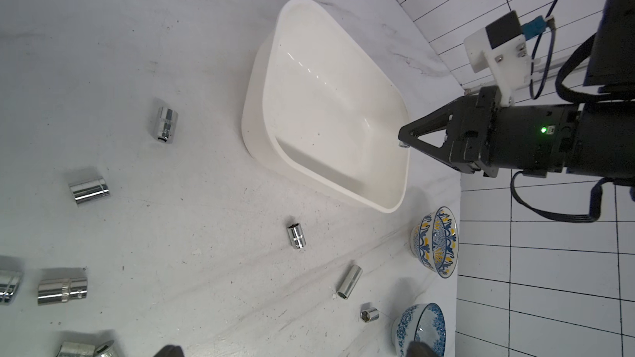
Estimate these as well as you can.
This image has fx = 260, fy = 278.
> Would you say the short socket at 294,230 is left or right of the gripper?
right
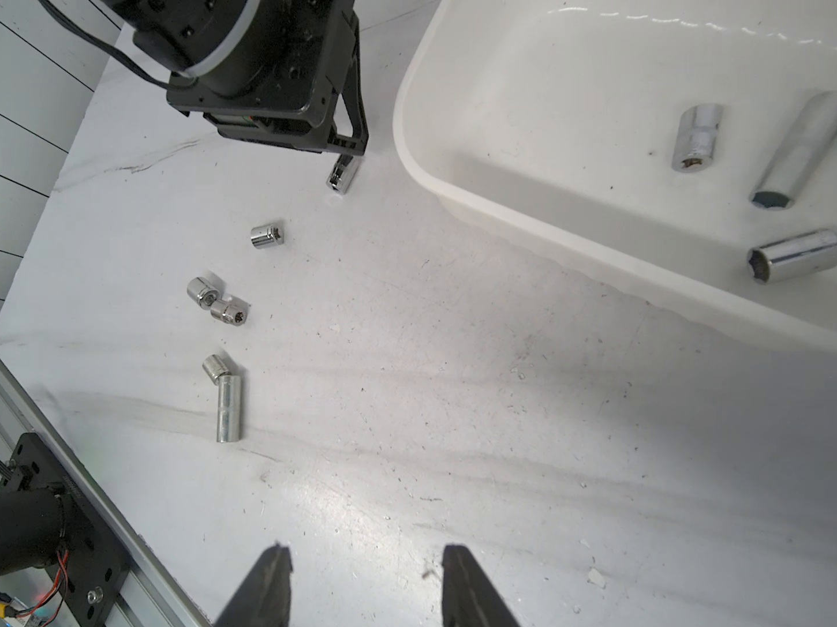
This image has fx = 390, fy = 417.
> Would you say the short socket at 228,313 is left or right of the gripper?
left
